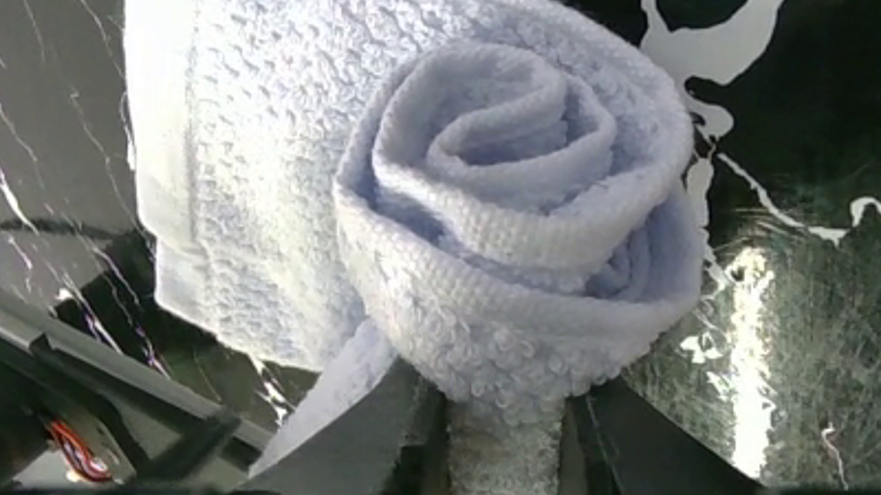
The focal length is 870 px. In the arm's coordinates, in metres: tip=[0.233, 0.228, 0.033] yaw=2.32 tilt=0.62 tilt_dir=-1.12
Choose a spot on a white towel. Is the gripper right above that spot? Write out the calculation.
White towel: at (507, 196)
Where the gripper would land: (580, 258)
Error right in the image: about 0.010 m, after correcting for the viewing angle (in raw pixels, the point is left of the landing spot)
Error up in the image: about 0.045 m
Image right, in the arm's axes = (cos(yaw), sin(yaw)) = (cos(2.32), sin(2.32)) = (-0.681, 0.732)
Image up, in the arm's axes = (-sin(yaw), cos(yaw)) = (-0.732, -0.681)
Move = error right * image right + error up * image up = 0.010 * (-0.681, 0.732) + 0.045 * (-0.732, -0.681) = (-0.040, -0.023) m
New position = tip + move = (0.233, 0.228) + (-0.040, -0.023) = (0.193, 0.205) m
Length of the move = sqrt((-0.040)^2 + (-0.023)^2) = 0.046 m
Lined up (within 0.02 m)? 0.046 >= 0.02, so no
